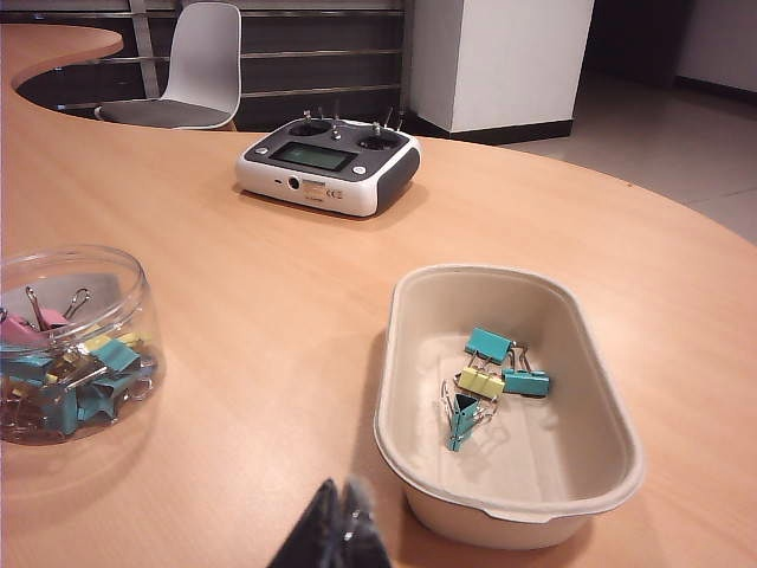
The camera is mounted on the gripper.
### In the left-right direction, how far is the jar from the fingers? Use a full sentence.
Compared with the fingertips, the jar sits off to the side by 0.144 metres to the left.

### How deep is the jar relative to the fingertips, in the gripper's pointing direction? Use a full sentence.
The along-axis distance from the fingertips to the jar works out to 0.146 metres.

